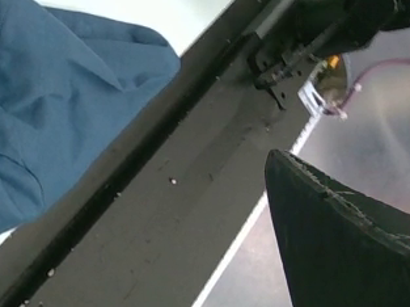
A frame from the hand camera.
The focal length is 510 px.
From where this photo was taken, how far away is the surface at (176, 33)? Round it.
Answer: 0.45 metres.
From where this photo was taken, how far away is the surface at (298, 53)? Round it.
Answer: 0.54 metres.
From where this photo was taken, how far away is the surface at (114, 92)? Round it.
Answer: 0.37 metres.
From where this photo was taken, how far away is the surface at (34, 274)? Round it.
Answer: 0.35 metres.
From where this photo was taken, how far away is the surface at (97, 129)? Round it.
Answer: 0.36 metres.
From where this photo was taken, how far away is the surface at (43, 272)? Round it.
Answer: 0.35 metres.
